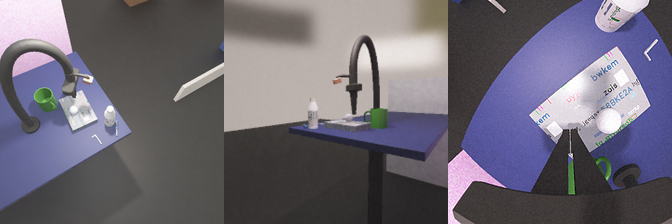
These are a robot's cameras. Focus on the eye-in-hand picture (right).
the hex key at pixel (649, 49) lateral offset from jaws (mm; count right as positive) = 171
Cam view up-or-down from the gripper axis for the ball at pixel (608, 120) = up
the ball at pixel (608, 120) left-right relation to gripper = right
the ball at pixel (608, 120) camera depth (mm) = 167
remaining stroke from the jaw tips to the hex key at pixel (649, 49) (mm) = 65
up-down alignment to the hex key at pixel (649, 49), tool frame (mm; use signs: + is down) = -155
